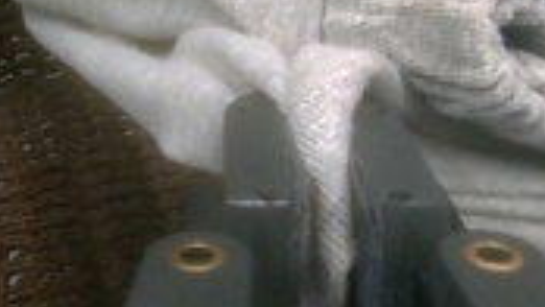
When you look at this photo, can you tell me which of the two, the spot at x=139, y=173 or the spot at x=302, y=20, is positioned farther away from the camera that took it?
The spot at x=139, y=173
When you look at this photo, can you tell me which of the two, the spot at x=289, y=286 or the spot at x=123, y=158, is positioned farther away from the camera that took it?
The spot at x=123, y=158
When you look at this photo, can you tell me which of the two, the spot at x=111, y=123 or the spot at x=355, y=252, is positioned farther away from the camera that took it?
The spot at x=111, y=123
Depth to the spot at x=264, y=180, please. Measure in inches.
Around 3.3 in
